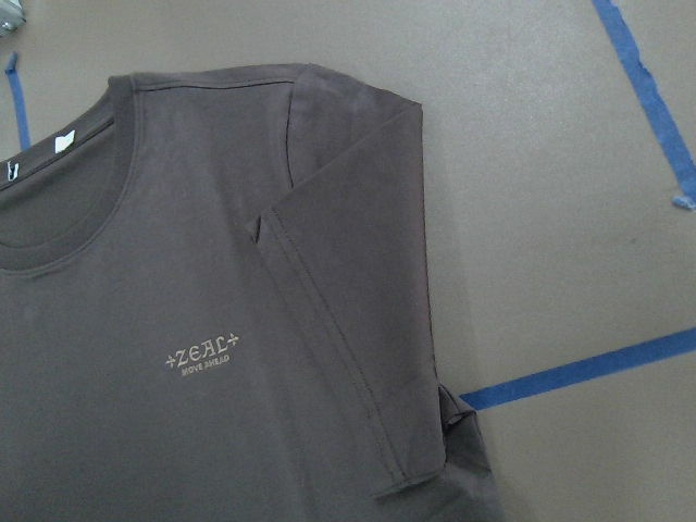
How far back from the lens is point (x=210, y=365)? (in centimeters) 31.3 centimeters
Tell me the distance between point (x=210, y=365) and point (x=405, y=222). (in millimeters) 150 millimeters
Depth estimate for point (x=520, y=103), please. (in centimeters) 27.5 centimeters
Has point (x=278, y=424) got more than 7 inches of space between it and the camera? Yes
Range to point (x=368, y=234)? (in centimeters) 28.7 centimeters
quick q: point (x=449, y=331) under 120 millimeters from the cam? No
